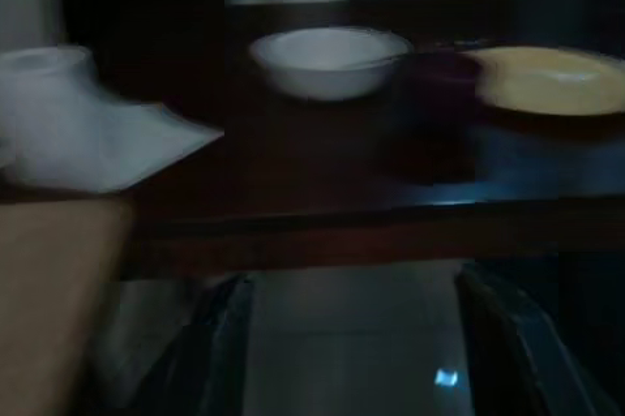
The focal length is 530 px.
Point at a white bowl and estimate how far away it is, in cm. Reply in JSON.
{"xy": [347, 51], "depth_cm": 65.1}
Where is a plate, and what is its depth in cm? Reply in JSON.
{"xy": [552, 82], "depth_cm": 63.1}
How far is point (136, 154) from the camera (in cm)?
47.9
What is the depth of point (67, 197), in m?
0.435
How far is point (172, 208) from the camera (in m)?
0.427
